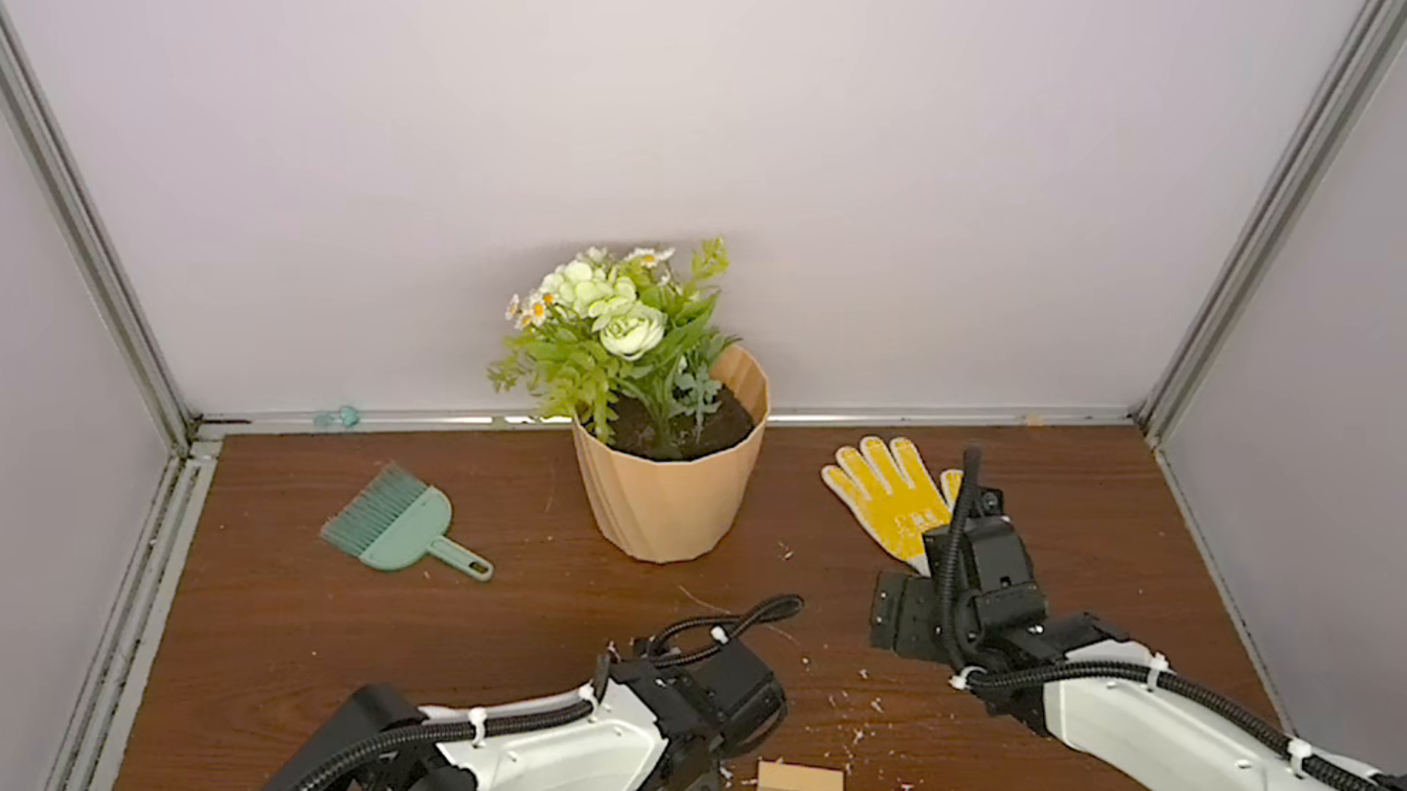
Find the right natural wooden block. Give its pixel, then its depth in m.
(809, 781), 0.932 m
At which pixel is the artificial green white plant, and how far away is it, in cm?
(642, 359), 87.6 cm
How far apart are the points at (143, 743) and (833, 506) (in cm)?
75.6
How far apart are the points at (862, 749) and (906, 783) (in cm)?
4.9
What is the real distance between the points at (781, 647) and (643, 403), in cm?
28.6
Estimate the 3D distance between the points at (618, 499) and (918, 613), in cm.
31.5
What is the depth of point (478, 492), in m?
1.170
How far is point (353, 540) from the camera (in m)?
1.119
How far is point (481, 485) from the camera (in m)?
1.177
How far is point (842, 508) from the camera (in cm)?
115.2
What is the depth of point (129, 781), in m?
0.962
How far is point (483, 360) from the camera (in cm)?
94.9
